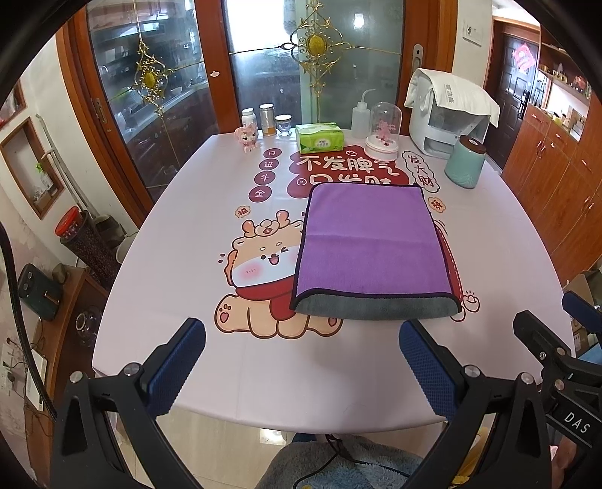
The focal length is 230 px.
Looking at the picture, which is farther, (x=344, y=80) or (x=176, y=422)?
(x=176, y=422)

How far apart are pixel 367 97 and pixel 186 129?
0.770 meters

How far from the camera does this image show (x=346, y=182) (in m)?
0.554

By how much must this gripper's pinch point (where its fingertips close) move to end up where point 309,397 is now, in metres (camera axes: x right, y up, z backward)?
(0.015, -0.164, -0.150)

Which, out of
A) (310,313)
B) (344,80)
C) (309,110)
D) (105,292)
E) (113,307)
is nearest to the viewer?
(310,313)

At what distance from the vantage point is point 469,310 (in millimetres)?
333

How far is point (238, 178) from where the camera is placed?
1.928 feet

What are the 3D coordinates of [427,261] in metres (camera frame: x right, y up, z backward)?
(0.248, -0.013, -0.398)

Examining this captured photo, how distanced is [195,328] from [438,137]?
0.791m

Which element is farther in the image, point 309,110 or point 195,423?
point 195,423

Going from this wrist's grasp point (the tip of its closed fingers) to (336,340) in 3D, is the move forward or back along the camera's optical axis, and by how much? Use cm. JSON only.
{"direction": "forward", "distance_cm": 19.9}

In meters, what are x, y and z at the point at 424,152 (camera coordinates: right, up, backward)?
(0.421, 0.346, -0.642)

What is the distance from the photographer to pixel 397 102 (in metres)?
0.671

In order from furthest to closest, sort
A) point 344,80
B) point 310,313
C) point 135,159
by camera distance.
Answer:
point 135,159 > point 344,80 > point 310,313

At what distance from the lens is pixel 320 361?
0.312 metres

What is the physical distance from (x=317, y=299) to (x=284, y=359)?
4.13 inches

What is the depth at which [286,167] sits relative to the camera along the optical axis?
0.606 metres

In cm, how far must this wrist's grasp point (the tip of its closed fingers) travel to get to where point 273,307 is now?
24.5

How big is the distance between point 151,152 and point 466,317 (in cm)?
138.0

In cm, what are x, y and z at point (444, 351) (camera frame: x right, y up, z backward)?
(6.0, -4.0, -7.6)

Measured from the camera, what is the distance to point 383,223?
45.8cm

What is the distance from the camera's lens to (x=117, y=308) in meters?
0.368

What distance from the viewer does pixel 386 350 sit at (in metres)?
0.313

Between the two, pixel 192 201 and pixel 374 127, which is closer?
pixel 192 201

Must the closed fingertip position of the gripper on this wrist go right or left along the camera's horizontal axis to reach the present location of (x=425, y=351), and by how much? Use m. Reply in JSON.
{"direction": "right", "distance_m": 0.054}

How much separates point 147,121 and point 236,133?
59.8 centimetres

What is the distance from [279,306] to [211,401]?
0.626ft
